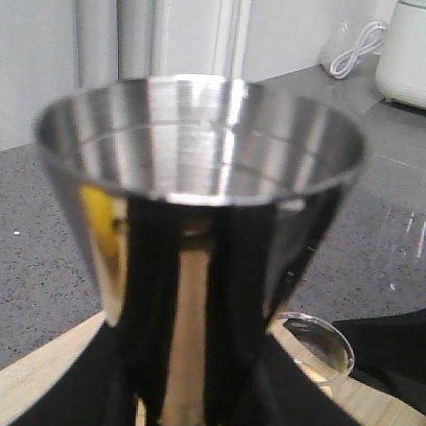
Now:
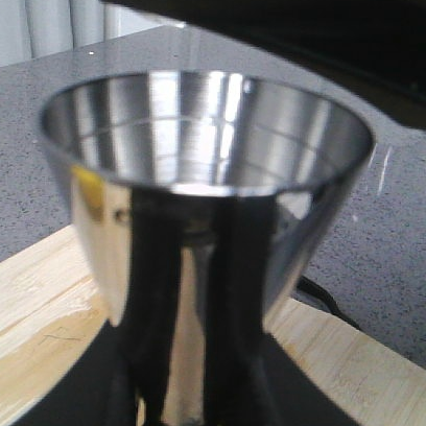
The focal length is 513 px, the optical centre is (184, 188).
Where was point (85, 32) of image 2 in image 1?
hidden
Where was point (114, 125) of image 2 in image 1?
moved
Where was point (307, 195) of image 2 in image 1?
moved
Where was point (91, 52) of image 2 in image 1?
hidden
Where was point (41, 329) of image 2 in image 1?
hidden
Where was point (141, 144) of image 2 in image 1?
moved
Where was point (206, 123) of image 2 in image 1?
moved
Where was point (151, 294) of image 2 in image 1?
on the gripper
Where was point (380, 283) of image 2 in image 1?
out of view
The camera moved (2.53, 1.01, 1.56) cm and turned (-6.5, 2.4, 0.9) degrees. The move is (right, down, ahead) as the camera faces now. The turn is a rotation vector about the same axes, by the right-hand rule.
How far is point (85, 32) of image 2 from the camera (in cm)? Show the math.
Same point in image 1: hidden, so can't triangulate
Estimated depth: about 71.0 cm
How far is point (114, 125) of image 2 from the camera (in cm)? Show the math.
Same point in image 1: it moved, so can't triangulate
Estimated depth: about 11.4 cm
